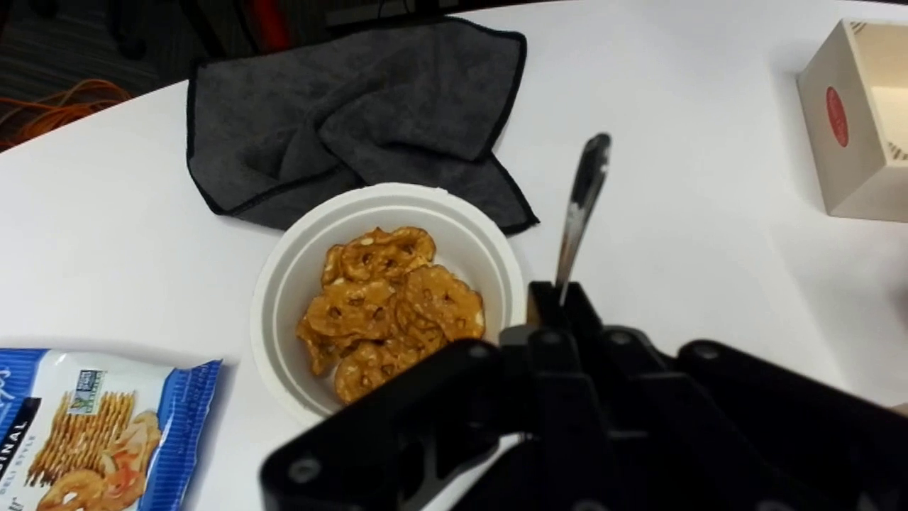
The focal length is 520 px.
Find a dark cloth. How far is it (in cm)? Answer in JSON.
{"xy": [354, 114], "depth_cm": 38.4}
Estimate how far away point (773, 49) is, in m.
0.444
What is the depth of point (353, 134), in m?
0.385
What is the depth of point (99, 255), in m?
0.381
